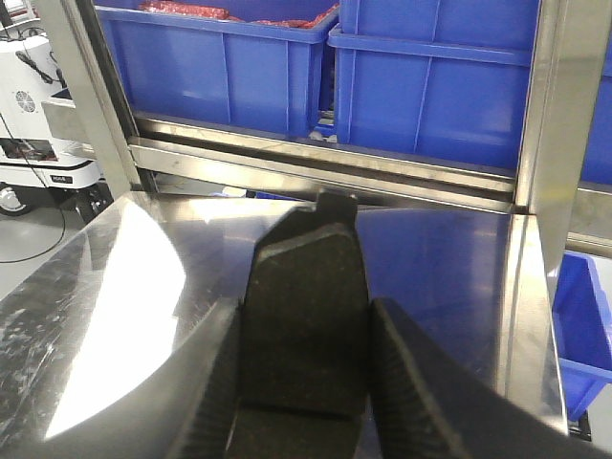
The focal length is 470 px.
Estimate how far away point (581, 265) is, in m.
1.012
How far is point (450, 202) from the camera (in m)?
0.636
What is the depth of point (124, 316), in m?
0.526
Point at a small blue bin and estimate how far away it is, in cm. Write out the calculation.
Position in the image: (224, 72)
Edges: (209, 122), (216, 20)
Span in pixels = √((216 − 209)² + (122 − 20)²) = 102 px
Physical span ≈ 16.5 cm
Distance from the camera = focal length × physical span ÷ span in pixels = 470 × 16.5 ÷ 102 = 76.0 cm
